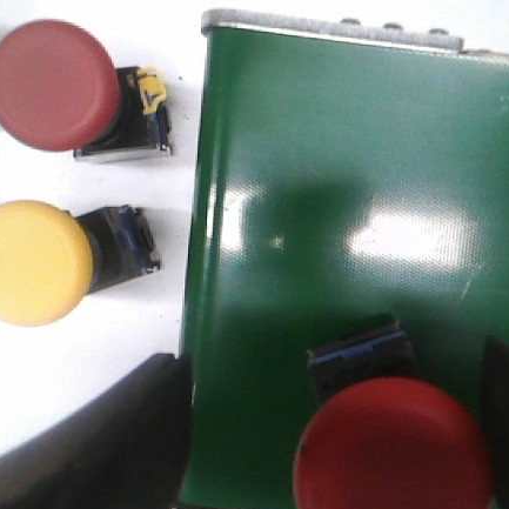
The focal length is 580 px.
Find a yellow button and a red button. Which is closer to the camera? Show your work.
Yellow button: at (25, 252), depth ≈ 17.4 cm
Red button: at (394, 470), depth ≈ 11.0 cm
Comparison: 11.0 < 17.4
Closer to the camera: red button
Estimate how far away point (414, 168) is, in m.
0.181
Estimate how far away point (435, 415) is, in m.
0.111
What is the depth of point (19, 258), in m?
0.174
